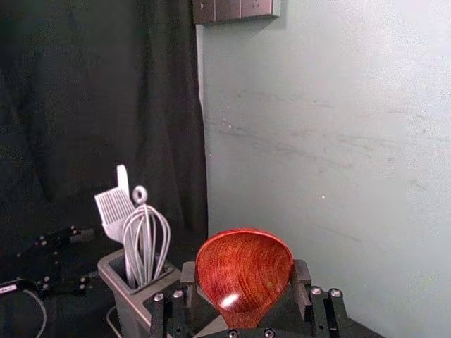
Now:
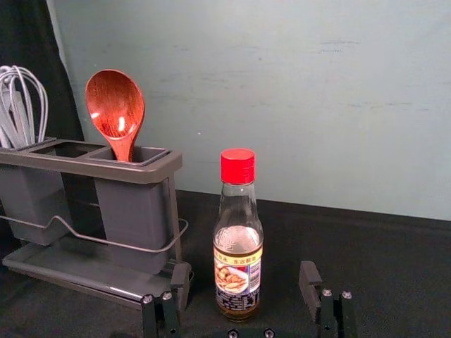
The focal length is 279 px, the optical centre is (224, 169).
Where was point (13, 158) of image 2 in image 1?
[129, 306]
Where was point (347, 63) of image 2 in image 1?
out of view
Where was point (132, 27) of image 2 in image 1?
[271, 75]
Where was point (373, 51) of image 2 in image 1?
out of view
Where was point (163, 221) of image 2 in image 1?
out of view
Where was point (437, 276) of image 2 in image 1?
out of view
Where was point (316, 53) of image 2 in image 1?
out of view
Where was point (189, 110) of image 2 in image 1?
[317, 170]
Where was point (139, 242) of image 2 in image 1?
out of view
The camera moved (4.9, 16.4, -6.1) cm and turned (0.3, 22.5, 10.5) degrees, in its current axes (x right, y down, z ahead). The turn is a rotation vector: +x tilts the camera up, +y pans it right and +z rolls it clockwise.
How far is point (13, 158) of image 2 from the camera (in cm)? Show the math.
Same point in image 1: (129, 306)
Lens distortion: small
Corrected for the turn = (129, 306) rotated by (-0.3, -22.5, -10.5) degrees = (17, 370)
Shift in y = 370 - 158 = 212 px
Pixels from centre = 370 - 169 = 201 px
Depth = (focal length · move down - pixels from centre · move ahead) / shift = (279 · 16.4 - 201 · (-6.1)) / 212 = (4575.6 - (-1226.1)) / 212 = 5801.7 / 212 = 27.4 cm
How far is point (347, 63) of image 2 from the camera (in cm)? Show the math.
Same point in image 1: out of view, so can't triangulate
Depth by eye ≈ 66.2 cm
